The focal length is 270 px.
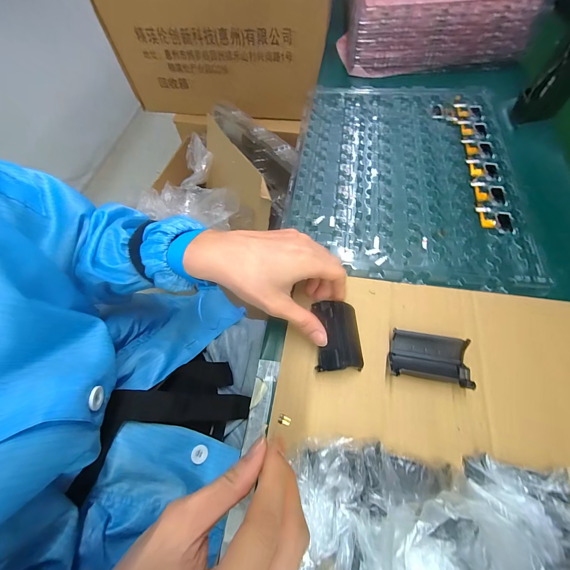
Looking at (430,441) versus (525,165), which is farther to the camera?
(525,165)

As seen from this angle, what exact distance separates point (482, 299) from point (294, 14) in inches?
27.07

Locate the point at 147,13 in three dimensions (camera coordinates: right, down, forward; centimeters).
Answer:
(-31.2, -61.5, 61.8)

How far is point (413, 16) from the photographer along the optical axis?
461 millimetres

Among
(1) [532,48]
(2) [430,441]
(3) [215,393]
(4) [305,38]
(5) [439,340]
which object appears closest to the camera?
(2) [430,441]

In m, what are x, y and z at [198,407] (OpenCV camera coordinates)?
(-0.111, 0.157, 0.351)

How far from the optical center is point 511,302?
29.5cm

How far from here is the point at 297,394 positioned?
27.9 centimetres

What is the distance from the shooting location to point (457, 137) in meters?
0.422

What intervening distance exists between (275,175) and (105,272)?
49.3 cm

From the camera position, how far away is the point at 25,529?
8.81 inches

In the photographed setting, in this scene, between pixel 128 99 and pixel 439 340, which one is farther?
pixel 128 99

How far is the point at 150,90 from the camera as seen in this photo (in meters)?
0.756

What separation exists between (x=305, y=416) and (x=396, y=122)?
466 millimetres

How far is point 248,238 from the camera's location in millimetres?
251

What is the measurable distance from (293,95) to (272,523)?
85.0cm

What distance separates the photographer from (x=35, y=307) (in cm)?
22.0

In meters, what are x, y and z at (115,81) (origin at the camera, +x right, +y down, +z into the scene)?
(-0.650, -0.779, 1.046)

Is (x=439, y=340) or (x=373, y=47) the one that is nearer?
(x=439, y=340)

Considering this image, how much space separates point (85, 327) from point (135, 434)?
0.133 metres

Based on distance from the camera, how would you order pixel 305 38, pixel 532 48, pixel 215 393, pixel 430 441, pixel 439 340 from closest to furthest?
pixel 430 441, pixel 439 340, pixel 215 393, pixel 532 48, pixel 305 38

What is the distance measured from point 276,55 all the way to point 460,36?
0.388 m

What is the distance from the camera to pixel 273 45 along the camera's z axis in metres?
0.637
